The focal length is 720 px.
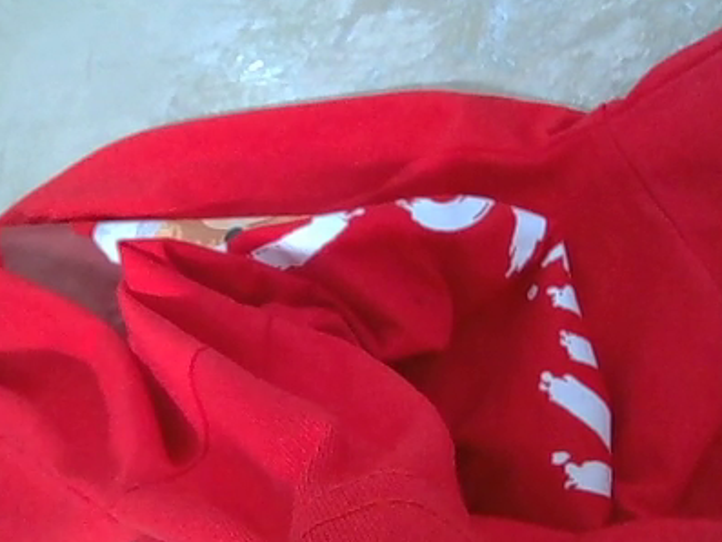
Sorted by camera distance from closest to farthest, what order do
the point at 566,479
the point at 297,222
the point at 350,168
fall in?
the point at 566,479
the point at 297,222
the point at 350,168

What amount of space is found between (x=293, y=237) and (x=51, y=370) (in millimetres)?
125

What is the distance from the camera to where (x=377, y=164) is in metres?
0.286

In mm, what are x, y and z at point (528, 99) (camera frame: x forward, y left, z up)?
(282, -62, 64)

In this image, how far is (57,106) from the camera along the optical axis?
1.297 feet

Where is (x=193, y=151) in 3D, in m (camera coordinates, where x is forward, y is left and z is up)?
(0.329, 0.077, 0.055)

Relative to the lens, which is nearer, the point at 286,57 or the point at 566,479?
the point at 566,479

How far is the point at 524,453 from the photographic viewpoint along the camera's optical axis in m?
0.213

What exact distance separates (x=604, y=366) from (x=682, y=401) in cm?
2.4

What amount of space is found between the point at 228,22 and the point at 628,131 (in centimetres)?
20.3

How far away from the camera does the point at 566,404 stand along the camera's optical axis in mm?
214

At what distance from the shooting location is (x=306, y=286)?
25.6 cm

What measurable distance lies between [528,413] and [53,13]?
14.16 inches

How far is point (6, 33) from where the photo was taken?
43.1 cm

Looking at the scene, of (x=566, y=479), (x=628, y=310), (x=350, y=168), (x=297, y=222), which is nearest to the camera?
(x=566, y=479)

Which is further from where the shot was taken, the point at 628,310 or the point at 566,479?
the point at 628,310

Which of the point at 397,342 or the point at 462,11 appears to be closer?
the point at 397,342

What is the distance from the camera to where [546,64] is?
283 mm

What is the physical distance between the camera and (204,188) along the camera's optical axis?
1.032ft

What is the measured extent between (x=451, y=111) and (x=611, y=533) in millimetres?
157

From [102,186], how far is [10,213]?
0.072 metres

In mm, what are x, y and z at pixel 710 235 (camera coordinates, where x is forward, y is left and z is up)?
(226, -105, 10)

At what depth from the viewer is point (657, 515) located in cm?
20.4
